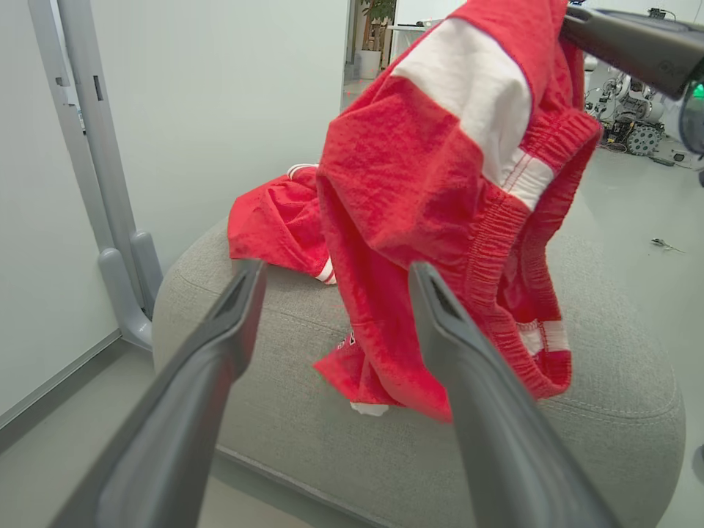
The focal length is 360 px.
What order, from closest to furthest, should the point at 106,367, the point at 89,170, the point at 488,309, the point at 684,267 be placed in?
the point at 488,309 → the point at 89,170 → the point at 106,367 → the point at 684,267

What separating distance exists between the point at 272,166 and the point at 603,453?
38.31 inches

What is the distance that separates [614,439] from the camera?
0.931 ft

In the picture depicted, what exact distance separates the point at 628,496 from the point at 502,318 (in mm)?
229

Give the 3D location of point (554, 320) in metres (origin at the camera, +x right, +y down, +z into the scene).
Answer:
(0.138, 0.039, 0.246)

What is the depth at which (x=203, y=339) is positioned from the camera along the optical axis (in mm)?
81

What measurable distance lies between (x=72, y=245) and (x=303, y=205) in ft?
1.416

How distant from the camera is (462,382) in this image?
84 millimetres

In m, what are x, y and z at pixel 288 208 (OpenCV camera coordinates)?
(-0.068, -0.060, 0.383)

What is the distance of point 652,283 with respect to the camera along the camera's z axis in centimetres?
128.2

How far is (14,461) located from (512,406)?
0.762 meters

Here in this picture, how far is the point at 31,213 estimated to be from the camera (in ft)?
1.537

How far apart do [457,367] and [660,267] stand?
176.0cm

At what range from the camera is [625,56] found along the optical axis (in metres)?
0.193

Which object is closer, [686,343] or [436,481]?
[436,481]

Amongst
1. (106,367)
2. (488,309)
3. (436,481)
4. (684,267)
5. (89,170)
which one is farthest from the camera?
(684,267)

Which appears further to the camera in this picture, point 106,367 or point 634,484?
point 106,367

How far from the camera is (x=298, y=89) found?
3.456ft

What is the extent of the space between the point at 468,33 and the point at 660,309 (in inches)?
52.75

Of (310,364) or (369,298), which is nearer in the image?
(369,298)

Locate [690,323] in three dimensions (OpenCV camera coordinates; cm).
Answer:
(101.5, 17.9, 106.7)

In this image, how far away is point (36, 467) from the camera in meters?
0.489

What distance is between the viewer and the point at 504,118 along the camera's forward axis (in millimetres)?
180
